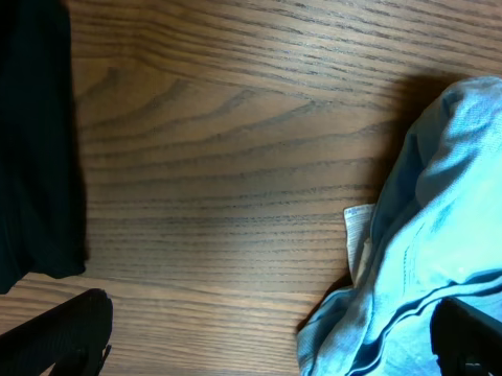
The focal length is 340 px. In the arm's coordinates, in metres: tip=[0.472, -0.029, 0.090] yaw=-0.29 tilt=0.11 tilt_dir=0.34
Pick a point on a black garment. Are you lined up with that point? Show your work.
Black garment: at (12, 194)
Spot straight below the gripper: (257, 184)
Offset right in the image: about -0.110 m
Offset up in the image: about 0.008 m, ignoring height (the point only appears below the landing spot because of the viewpoint)
Image right, in the arm's axes = (cos(yaw), sin(yaw)) = (cos(-0.29), sin(-0.29)) = (0.958, -0.286)
Image up, in the arm's axes = (-sin(yaw), cos(yaw)) = (0.286, 0.958)
Move = offset right * image right + offset up * image up = -0.110 * (0.958, -0.286) + 0.008 * (0.286, 0.958) = (-0.103, 0.039) m
Goal = tip + move = (0.472, -0.029) + (-0.103, 0.039) = (0.369, 0.010) m
Length of the move = sqrt((-0.103)^2 + 0.039^2) = 0.110 m
Lined up (within 0.02 m)? 0.110 >= 0.02, so no
